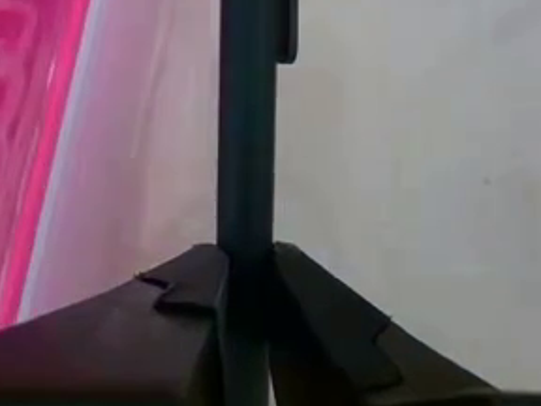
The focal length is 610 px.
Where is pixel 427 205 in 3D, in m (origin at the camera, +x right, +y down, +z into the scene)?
(0.033, 0.000, 0.138)

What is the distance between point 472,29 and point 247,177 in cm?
7.7

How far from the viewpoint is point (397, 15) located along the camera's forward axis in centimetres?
14.4

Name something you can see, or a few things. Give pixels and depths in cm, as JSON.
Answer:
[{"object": "dark pen", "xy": [247, 53], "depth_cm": 9.8}]

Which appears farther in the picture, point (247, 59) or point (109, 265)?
point (109, 265)

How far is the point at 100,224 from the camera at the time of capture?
124mm

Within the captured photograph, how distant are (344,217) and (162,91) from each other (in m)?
0.049

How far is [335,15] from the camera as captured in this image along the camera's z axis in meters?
0.143

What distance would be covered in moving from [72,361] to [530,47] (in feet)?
0.427

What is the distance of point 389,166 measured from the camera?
0.455 feet

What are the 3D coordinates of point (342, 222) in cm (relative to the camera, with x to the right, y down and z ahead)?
(1.5, 0.4, 13.6)

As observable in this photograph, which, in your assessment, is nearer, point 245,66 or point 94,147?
point 245,66

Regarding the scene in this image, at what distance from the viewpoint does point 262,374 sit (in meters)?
0.098

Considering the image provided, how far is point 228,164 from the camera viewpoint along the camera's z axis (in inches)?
3.93

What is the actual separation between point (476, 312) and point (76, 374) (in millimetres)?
105

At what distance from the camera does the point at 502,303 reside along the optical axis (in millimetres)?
137

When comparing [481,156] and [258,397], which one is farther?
[481,156]

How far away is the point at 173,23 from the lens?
0.137 metres
